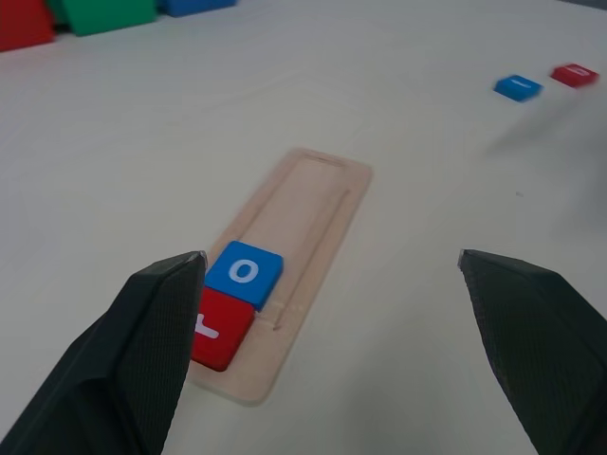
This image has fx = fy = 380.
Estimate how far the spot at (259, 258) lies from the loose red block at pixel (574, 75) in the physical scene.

366 mm

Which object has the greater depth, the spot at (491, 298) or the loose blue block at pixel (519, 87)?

The loose blue block at pixel (519, 87)

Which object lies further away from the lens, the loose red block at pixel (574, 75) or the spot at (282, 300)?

The loose red block at pixel (574, 75)

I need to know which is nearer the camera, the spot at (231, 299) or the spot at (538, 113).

The spot at (231, 299)

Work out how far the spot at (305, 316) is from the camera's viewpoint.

171 mm

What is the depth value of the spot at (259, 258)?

182 mm

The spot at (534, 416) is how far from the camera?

73 mm

